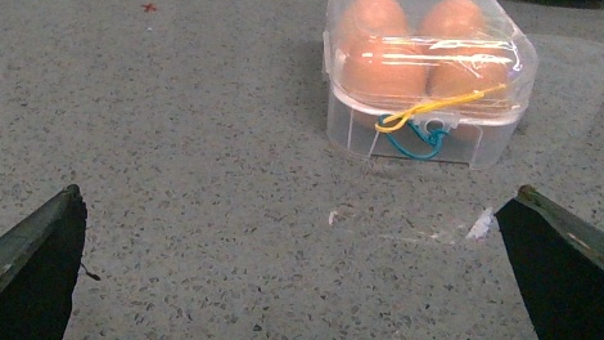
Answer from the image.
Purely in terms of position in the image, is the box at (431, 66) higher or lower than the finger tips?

higher

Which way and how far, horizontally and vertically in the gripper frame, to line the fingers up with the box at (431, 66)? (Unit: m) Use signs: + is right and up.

(0.080, -0.040)

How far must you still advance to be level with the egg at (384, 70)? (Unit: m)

0.141

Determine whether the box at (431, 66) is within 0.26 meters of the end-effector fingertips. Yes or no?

yes

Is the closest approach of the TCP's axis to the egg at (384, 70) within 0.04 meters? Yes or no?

no

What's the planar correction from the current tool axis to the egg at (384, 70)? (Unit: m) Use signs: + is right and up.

(0.058, -0.042)

